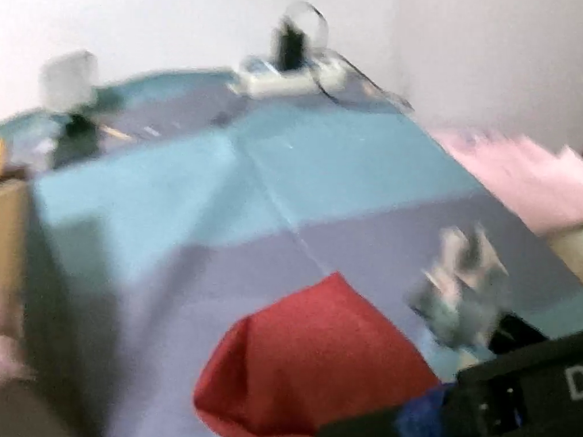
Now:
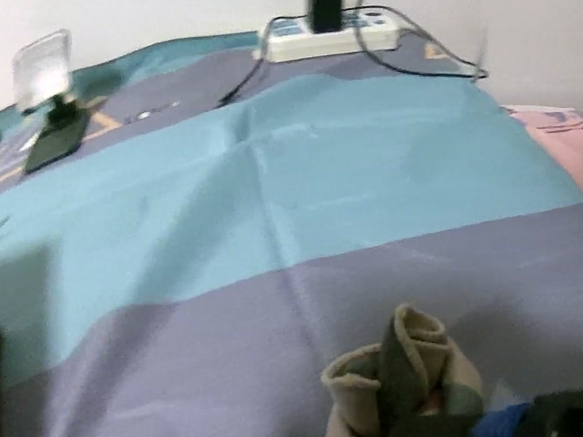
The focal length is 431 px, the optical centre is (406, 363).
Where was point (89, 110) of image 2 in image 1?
[100, 124]
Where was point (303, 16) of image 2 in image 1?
[271, 59]
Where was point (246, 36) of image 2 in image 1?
[222, 72]
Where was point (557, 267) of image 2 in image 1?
[467, 229]
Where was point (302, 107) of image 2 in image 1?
[281, 130]
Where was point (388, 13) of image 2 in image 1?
[336, 59]
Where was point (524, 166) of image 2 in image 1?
[442, 170]
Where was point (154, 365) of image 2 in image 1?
[207, 281]
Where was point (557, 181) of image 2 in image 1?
[466, 179]
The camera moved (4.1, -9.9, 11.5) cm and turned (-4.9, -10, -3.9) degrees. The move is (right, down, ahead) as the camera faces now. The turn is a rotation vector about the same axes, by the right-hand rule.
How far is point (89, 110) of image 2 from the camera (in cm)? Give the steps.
In image 1: (100, 124)
Lens distortion: too large to triangulate
Depth: about 32.9 cm
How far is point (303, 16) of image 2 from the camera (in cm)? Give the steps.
In image 1: (271, 59)
Lens distortion: too large to triangulate
Depth: about 40.9 cm
